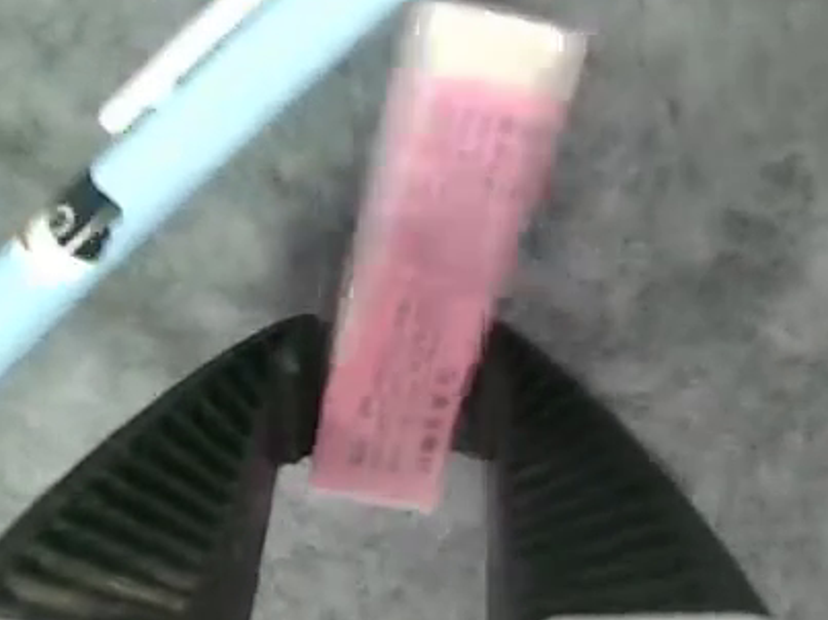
Camera distance of the pen at pixel (181, 169)?
0.106 m
Actual length of the pink eraser at pixel (448, 220), please.
0.060 m
What's the actual width across the pink eraser at pixel (448, 220)?
0.018 m
how far away is the pink eraser at pixel (448, 220) from the camera in this shot
0.102 m
